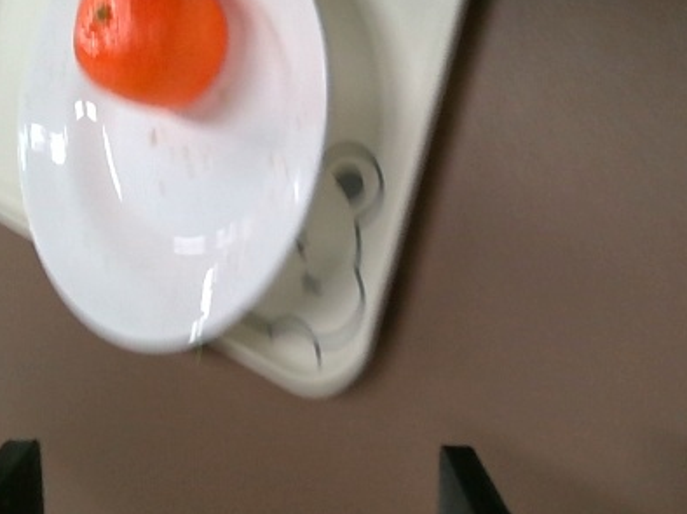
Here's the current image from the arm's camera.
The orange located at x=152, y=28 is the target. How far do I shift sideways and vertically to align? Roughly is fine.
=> Left 48 mm, up 125 mm
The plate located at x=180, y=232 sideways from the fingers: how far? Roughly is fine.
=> Left 44 mm
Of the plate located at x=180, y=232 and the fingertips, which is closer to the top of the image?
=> The plate located at x=180, y=232
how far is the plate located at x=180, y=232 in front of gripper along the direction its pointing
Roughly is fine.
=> 190 mm
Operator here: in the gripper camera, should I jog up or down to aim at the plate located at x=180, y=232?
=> Up
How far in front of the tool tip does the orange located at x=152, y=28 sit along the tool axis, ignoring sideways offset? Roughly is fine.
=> 147 mm
